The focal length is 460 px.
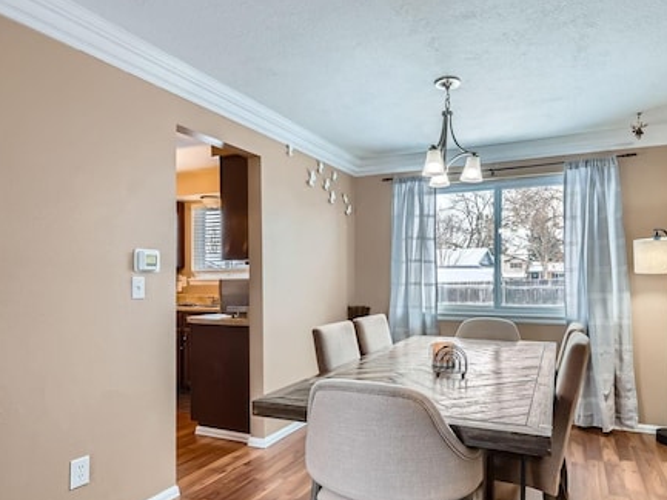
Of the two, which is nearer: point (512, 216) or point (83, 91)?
point (83, 91)

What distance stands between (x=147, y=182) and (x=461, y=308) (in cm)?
290

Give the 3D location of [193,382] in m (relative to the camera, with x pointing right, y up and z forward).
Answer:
(-1.10, -1.06, 3.70)

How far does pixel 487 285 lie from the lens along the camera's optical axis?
4143 mm

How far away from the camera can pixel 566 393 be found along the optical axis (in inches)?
64.1

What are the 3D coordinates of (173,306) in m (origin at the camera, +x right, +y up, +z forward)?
(-0.89, -0.33, 2.65)

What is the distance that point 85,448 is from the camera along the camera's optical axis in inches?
84.6

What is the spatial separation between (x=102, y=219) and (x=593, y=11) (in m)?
2.44

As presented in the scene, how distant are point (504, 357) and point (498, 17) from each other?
1691mm

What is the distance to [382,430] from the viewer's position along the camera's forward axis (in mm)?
1306

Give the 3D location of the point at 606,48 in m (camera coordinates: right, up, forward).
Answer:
(1.41, 1.04, 2.34)

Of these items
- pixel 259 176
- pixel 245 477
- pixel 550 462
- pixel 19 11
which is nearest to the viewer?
pixel 550 462

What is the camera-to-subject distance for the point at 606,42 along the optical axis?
2.29 meters

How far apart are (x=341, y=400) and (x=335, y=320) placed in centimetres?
296

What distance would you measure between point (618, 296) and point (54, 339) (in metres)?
3.72

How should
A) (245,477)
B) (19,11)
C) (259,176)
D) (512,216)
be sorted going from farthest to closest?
(512,216) → (259,176) → (245,477) → (19,11)

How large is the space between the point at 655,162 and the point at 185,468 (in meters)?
4.11

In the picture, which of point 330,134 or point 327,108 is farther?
point 330,134

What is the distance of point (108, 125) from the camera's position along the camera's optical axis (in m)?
2.34

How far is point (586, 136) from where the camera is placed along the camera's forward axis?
3703 millimetres

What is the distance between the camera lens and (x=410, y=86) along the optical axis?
9.47 ft

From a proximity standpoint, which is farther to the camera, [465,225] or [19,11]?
[465,225]

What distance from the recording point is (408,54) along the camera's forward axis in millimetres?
2463
